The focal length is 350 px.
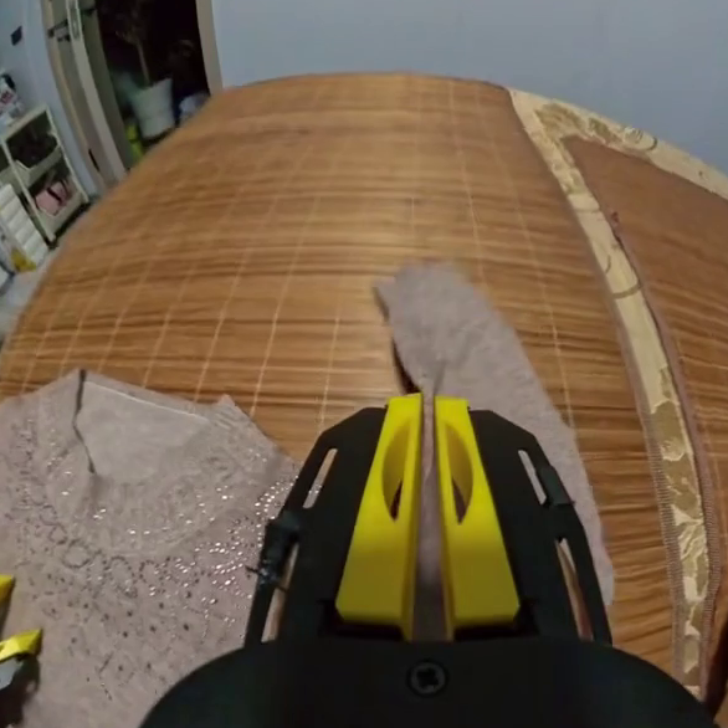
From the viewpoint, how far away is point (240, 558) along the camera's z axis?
0.20 meters

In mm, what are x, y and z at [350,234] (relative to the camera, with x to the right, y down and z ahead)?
(-17, -144, 379)

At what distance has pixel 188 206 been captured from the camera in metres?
0.45

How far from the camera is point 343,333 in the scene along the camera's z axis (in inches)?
11.86

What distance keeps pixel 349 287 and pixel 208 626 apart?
30.0 centimetres

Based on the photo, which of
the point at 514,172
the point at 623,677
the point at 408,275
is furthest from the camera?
the point at 514,172

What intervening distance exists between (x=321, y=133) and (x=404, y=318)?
0.47 m

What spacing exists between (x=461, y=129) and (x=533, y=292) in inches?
17.22

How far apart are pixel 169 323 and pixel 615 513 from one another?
0.43 meters

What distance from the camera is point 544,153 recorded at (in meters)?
0.52

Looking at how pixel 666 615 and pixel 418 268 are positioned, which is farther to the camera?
pixel 418 268

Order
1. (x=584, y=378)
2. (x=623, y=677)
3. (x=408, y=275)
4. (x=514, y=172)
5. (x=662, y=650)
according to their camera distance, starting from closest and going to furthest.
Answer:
(x=623, y=677), (x=662, y=650), (x=584, y=378), (x=408, y=275), (x=514, y=172)

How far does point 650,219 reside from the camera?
1.363ft

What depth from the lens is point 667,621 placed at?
0.460 feet

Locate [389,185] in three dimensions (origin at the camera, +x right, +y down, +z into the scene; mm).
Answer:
(26, -238, 438)

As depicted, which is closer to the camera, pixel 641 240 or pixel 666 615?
pixel 666 615

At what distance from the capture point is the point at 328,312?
31.6 centimetres

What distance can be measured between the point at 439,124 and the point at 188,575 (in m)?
0.74

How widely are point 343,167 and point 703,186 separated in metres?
0.87

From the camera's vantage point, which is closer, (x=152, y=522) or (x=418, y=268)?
(x=152, y=522)

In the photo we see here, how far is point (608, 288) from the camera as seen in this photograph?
1.052 ft

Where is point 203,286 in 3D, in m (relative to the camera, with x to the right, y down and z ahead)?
(-0.171, -0.084, 0.352)

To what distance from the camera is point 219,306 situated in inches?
13.12
